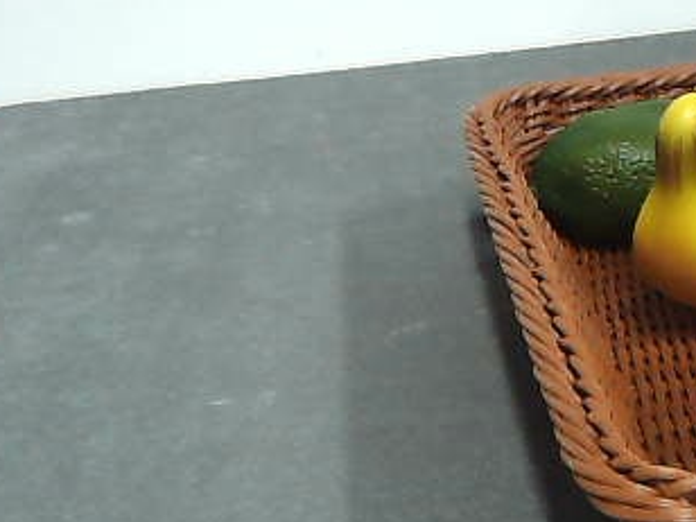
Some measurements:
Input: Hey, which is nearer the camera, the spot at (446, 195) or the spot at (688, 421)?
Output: The spot at (688, 421)
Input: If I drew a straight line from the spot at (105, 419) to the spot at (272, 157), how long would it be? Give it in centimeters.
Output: Approximately 25.8cm
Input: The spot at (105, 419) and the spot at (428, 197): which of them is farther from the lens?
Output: The spot at (428, 197)
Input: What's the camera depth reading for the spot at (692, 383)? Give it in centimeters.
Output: Approximately 33.6cm
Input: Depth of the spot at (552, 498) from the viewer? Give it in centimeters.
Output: Approximately 30.7cm
